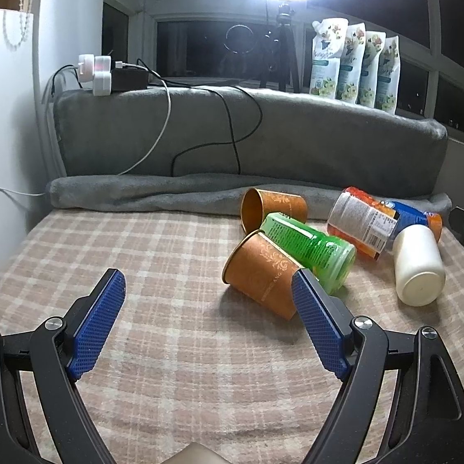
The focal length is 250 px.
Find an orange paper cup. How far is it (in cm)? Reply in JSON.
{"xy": [276, 200], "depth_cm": 33.2}
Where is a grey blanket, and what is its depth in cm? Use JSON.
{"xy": [203, 193], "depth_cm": 40.4}
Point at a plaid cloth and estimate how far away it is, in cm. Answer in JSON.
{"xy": [198, 364], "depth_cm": 18.5}
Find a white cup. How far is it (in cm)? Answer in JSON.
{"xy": [418, 261], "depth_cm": 20.8}
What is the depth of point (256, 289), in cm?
22.7
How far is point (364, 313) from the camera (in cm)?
22.7
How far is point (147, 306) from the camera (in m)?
0.240
